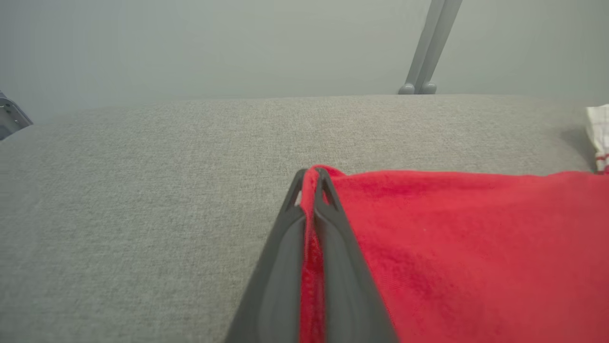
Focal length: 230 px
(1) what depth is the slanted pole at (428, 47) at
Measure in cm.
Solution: 53.3 centimeters
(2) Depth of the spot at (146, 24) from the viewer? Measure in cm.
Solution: 44.4 centimeters
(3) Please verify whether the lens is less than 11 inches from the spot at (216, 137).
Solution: yep
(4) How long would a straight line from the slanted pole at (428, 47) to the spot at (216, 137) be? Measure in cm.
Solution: 54.5 centimeters
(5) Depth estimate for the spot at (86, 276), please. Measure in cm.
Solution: 11.8 centimeters
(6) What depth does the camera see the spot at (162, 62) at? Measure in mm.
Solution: 497 millimeters
